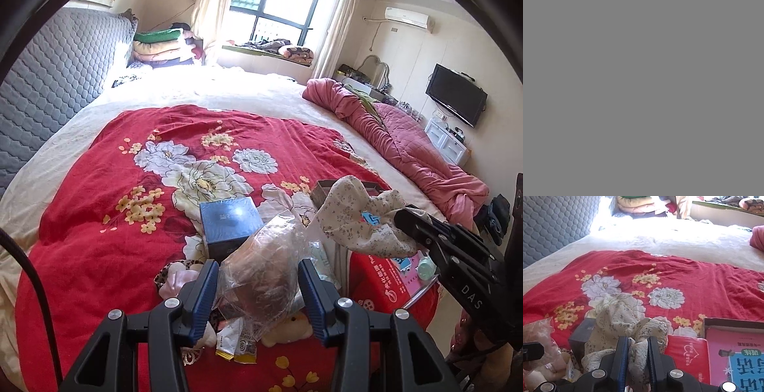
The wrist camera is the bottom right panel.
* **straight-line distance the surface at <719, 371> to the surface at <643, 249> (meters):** 0.698
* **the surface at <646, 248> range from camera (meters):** 0.850
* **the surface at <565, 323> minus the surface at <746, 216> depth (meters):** -1.952
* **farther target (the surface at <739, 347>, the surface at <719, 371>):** surface at <739, 347>
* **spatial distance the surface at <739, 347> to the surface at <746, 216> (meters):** 2.972
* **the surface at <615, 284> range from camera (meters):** 0.555
